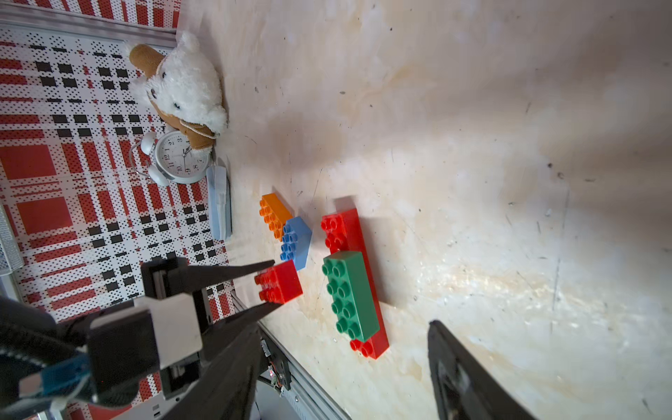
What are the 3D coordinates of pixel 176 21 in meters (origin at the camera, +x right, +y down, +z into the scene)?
(-0.445, -0.475, 0.647)

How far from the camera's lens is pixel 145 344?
0.402 feet

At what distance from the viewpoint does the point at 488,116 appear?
12.6 cm

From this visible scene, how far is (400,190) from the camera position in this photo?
0.581 feet

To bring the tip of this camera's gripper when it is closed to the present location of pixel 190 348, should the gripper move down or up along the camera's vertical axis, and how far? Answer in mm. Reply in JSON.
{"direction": "down", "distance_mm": 24}

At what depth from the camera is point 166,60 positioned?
39.4 centimetres

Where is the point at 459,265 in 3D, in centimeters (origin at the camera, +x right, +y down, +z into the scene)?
(7.9, 3.6, 15.3)

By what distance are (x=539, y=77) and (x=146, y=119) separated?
2.834 ft

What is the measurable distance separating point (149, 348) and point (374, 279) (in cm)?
16.4

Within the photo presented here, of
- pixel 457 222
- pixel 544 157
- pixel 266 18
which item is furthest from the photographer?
pixel 266 18

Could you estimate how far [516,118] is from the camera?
0.117m

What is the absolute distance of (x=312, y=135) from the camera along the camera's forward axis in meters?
0.249

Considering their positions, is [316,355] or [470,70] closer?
[470,70]

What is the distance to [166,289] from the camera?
0.645 ft

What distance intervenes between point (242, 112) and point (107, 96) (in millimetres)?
523

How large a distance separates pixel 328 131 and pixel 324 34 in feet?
0.249

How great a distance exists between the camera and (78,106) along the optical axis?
586mm

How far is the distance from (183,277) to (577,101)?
0.890 ft

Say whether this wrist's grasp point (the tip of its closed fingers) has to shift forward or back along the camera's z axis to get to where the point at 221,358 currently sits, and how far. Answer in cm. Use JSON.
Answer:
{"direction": "back", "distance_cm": 1.7}

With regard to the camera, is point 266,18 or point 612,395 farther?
point 266,18

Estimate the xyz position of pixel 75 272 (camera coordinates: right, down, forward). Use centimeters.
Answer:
(-65.0, 15.2, 58.1)

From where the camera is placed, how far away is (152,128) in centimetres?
67.3

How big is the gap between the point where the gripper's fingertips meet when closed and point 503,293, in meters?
0.104

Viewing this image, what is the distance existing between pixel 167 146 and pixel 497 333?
25.27 inches

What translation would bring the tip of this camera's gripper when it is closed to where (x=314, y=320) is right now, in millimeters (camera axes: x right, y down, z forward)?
(-35, 101, 243)

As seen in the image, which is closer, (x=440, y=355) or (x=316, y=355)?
(x=440, y=355)

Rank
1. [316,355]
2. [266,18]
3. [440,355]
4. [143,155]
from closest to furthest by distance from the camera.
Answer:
[440,355], [266,18], [316,355], [143,155]
